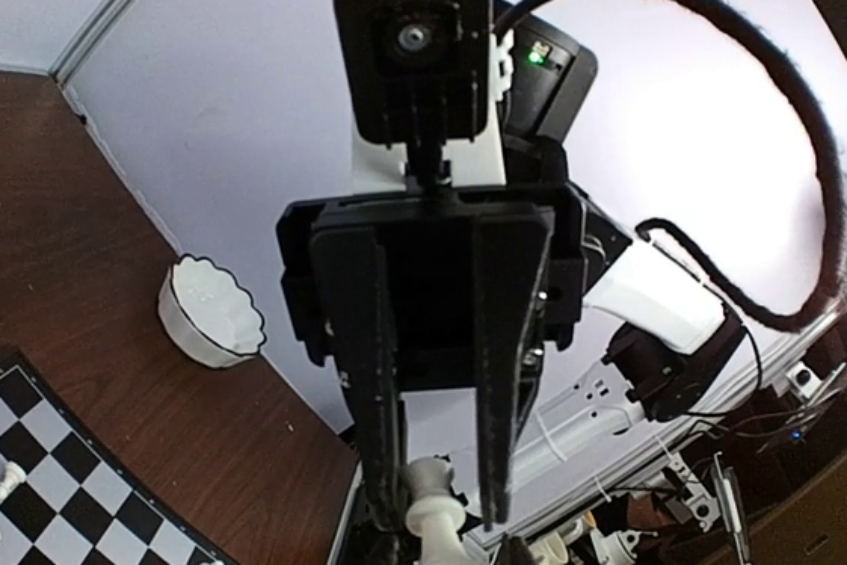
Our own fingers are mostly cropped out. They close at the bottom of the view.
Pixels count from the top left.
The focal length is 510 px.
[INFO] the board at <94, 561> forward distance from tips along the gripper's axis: 9 cm
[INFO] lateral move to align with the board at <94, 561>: left by 23 cm
